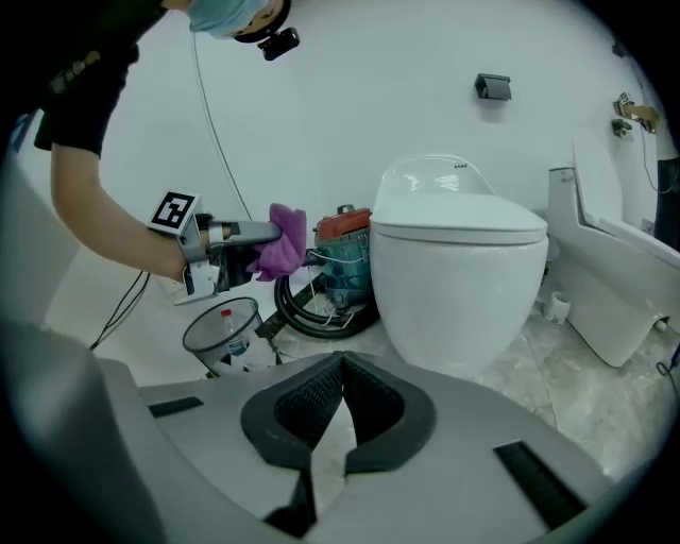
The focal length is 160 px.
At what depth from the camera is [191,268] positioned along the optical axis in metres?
0.16

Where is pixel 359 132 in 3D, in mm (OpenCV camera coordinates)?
(108, -816, 780)

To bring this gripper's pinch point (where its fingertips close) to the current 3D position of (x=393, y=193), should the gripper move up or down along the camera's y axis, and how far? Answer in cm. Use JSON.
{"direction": "up", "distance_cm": 32.9}

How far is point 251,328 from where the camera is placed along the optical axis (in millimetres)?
483

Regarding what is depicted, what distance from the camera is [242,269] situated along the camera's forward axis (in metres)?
0.23

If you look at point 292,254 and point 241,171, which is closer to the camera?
point 292,254

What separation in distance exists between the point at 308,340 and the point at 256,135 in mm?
983

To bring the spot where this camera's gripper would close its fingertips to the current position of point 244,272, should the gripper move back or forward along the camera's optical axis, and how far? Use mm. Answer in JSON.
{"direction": "forward", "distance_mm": 123}

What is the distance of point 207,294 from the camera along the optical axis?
175 millimetres

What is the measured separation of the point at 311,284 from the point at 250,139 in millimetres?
814

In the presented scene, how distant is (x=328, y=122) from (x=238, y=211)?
81.4cm

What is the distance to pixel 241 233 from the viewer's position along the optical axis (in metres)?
0.20

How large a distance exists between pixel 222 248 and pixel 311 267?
73.9 centimetres

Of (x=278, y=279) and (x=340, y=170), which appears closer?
(x=278, y=279)

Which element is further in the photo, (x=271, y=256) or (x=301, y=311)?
(x=301, y=311)

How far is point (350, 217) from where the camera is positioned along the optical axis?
693 mm

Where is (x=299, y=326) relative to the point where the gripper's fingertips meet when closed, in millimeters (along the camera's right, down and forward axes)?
(-162, 175, 505)

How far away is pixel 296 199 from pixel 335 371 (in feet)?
3.04

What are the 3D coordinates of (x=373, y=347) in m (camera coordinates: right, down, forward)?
(0.123, 0.301, 0.576)

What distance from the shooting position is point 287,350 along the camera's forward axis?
632 millimetres

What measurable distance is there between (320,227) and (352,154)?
55.5 cm

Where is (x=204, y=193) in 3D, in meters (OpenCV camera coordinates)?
(-0.491, -0.272, 0.442)

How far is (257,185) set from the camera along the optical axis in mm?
630

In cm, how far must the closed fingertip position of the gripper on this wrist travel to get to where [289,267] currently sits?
16.1

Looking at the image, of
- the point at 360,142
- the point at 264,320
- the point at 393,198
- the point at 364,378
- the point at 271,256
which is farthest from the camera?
the point at 360,142

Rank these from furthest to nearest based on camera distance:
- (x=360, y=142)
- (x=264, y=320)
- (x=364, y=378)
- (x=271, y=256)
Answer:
1. (x=360, y=142)
2. (x=264, y=320)
3. (x=271, y=256)
4. (x=364, y=378)

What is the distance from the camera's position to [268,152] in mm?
653
